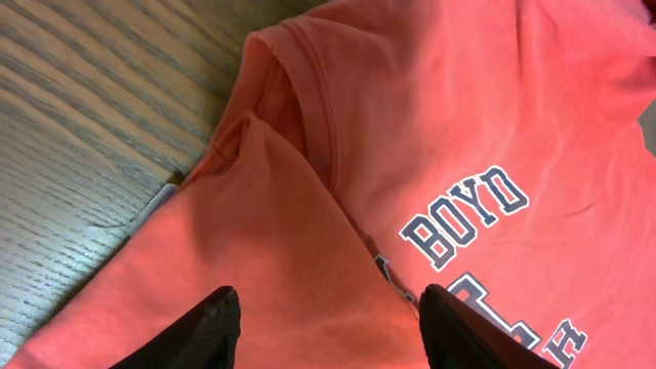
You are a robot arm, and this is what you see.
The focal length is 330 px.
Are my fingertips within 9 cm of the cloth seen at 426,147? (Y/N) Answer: N
